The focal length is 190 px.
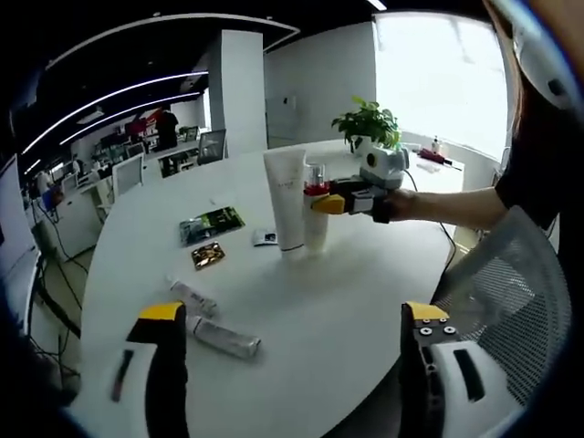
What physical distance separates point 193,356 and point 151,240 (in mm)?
342

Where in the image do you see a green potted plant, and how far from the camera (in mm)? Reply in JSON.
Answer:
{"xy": [367, 124], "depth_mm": 887}

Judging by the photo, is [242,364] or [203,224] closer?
[242,364]

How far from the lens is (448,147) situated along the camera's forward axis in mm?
1593

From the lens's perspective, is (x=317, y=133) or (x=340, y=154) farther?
(x=317, y=133)

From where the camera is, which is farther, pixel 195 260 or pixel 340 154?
pixel 340 154

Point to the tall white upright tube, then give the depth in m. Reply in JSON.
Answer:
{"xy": [288, 199], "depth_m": 0.268}

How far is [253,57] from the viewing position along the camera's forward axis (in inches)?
85.70

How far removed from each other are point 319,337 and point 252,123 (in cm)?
311.0

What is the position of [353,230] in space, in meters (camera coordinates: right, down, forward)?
(0.126, 0.025, 0.406)

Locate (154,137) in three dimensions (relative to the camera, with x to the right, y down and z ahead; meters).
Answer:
(-3.379, -1.959, 3.393)

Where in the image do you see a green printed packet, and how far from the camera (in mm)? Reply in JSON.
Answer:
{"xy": [211, 224], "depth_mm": 438}

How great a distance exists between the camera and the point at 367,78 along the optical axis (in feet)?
6.426

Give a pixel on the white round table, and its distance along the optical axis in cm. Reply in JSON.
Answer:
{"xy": [310, 301], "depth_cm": 25.9}

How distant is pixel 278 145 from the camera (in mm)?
3693

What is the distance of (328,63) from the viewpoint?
221.7cm

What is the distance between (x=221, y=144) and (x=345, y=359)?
2.244 metres

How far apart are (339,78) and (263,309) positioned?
305.0cm

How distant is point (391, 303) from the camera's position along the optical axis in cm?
24.0

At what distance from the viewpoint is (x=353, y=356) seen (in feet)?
0.592

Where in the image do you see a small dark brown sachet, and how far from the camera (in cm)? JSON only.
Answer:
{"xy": [208, 255], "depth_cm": 34.3}

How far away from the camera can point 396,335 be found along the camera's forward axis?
0.638 ft

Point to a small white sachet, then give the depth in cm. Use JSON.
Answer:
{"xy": [266, 239], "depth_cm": 38.3}
